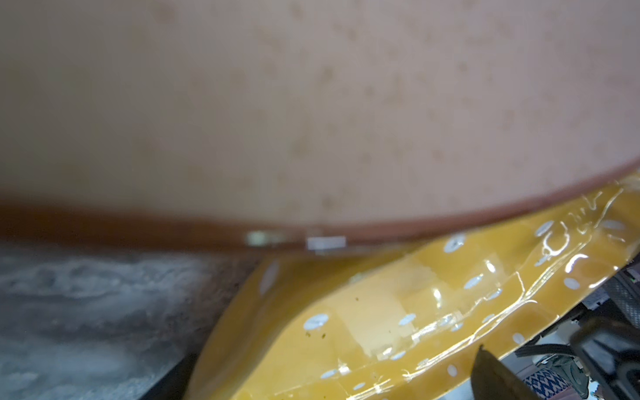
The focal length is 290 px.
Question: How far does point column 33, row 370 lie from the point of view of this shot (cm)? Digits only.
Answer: 7.5

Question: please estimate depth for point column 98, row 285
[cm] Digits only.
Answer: 6.5

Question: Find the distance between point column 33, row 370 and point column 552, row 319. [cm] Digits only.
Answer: 18.9

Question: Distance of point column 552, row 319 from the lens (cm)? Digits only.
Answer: 13.3

